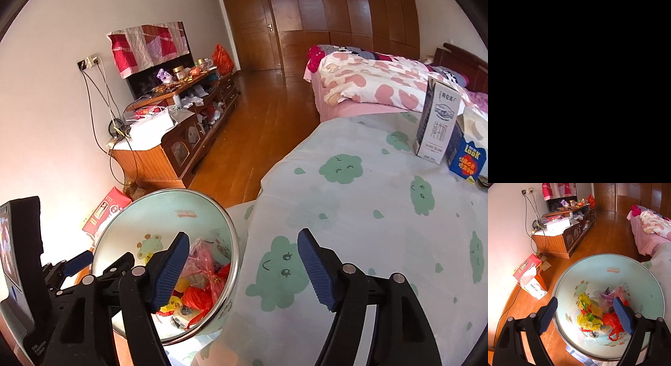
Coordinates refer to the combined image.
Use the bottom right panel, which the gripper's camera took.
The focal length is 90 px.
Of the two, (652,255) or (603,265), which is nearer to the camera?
(603,265)

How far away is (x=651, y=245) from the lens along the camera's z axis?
0.542 m

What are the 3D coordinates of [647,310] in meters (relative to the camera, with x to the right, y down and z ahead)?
(0.164, 0.089, 0.152)

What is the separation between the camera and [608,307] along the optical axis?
24.6 centimetres

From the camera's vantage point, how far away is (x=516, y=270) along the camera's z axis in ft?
2.485

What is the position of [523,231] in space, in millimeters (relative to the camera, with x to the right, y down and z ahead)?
(-693, -524, 799)

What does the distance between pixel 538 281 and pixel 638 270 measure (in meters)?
0.757

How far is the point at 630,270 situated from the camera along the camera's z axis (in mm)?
199

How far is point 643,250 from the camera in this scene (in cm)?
69.3

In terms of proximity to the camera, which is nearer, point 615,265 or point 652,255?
point 615,265

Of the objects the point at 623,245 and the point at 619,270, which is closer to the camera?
the point at 619,270

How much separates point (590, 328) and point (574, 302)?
89 millimetres

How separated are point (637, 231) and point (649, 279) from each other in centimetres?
128.2

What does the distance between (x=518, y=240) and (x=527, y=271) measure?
444 millimetres

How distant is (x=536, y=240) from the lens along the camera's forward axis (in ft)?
3.215

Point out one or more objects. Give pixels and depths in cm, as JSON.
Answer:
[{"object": "round basin", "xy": [613, 261], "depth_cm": 20.9}, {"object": "pink bag", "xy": [619, 294], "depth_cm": 22.3}, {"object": "red bag", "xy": [612, 319], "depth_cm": 20.7}, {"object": "red carton", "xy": [529, 267], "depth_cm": 78.1}, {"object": "yellow wrapper", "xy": [586, 318], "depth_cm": 20.6}]

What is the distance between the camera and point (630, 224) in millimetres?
1798

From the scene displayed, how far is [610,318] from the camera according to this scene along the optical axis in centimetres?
21.1
